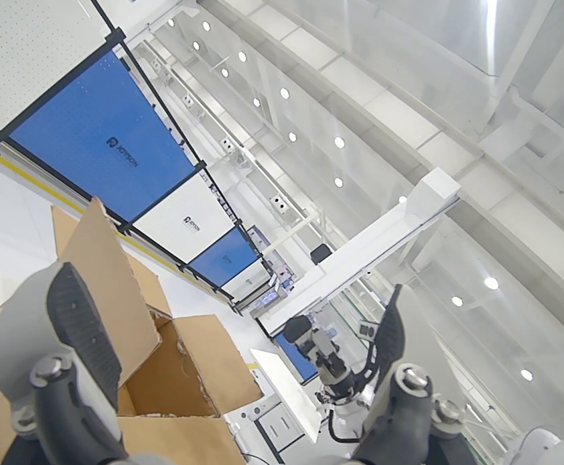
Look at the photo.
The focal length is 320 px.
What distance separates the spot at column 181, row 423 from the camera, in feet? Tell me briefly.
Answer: I'd say 1.3 feet.
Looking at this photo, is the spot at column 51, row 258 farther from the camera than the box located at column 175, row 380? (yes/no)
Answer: Yes
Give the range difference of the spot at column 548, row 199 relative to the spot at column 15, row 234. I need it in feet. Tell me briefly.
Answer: It's 19.0 feet deeper.
